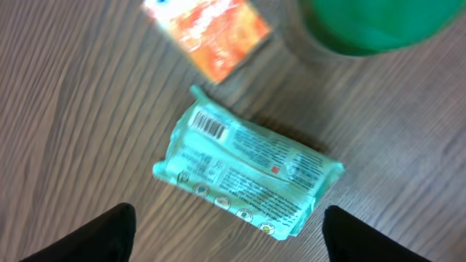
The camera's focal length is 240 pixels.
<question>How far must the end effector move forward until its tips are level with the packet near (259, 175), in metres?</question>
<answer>Roughly 0.072 m</answer>
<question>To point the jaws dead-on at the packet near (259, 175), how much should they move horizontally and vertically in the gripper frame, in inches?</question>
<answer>0.8 in right / 1.2 in down</answer>
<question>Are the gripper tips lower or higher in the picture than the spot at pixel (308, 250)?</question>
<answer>Higher</answer>
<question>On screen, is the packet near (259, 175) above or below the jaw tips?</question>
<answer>Above</answer>
